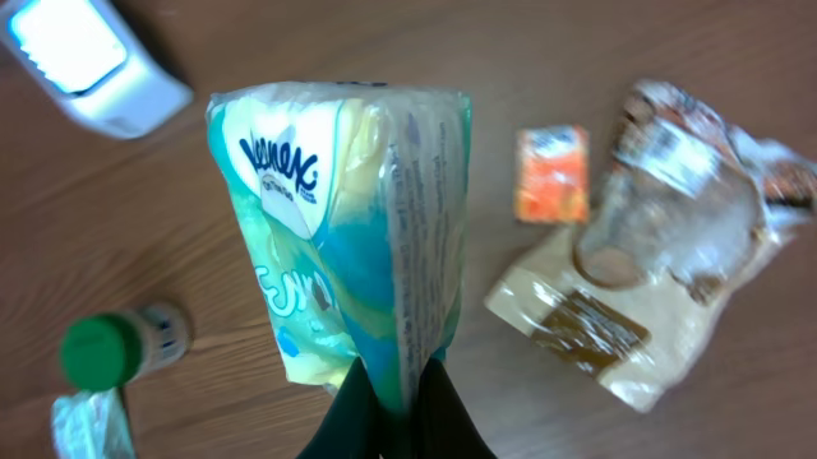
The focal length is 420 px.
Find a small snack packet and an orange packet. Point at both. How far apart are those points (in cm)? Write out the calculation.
Small snack packet: at (614, 293), depth ≈ 32.1 cm
Orange packet: at (552, 147), depth ≈ 32.3 cm
Difference in the image plane ≈ 12.4 cm
Depth difference = 32.3 − 32.1 = 0.2 cm
Distance = √(difference in the image plane² + depth difference²) = √(12.4² + 0.2²) = 12.4 cm
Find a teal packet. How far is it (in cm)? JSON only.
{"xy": [341, 154], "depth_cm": 6.0}
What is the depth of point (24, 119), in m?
0.469
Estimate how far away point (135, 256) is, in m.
0.440
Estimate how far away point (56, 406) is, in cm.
44.3
